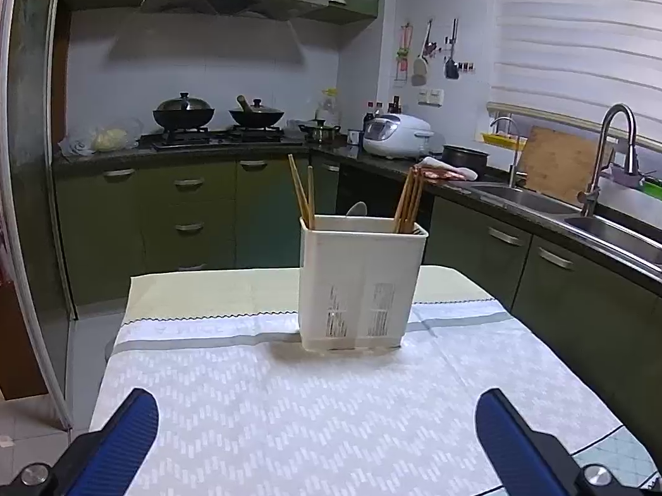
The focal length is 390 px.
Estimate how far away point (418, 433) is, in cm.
36.6
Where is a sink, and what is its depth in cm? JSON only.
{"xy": [616, 236], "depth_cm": 95.6}
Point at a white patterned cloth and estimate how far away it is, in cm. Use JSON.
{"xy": [320, 426], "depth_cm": 37.1}
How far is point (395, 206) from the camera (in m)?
1.45
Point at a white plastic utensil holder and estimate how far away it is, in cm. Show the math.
Location: (360, 284)
Edges: (361, 348), (364, 217)
Span in the image = √((364 - 361)² + (348 - 217)²) = 131 px
Real span ≈ 16.5 cm
Distance from the camera = focal length × real span / span in the image = 390 × 16.5 / 131 = 49.1 cm
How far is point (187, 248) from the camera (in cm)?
185.5
